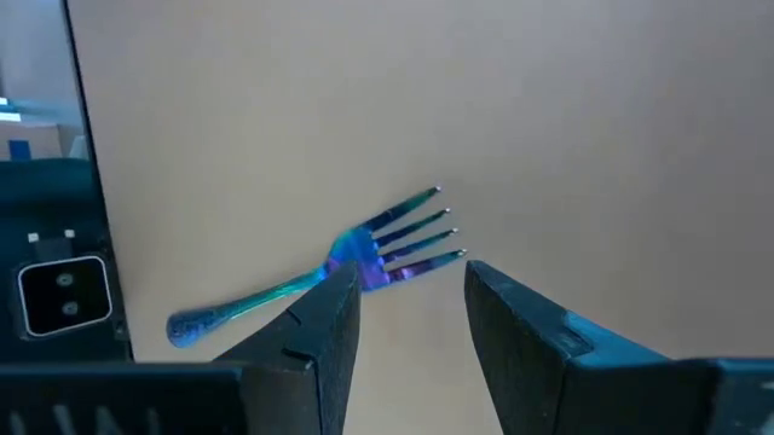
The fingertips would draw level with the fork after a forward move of 2.2 inches.
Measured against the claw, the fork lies left.
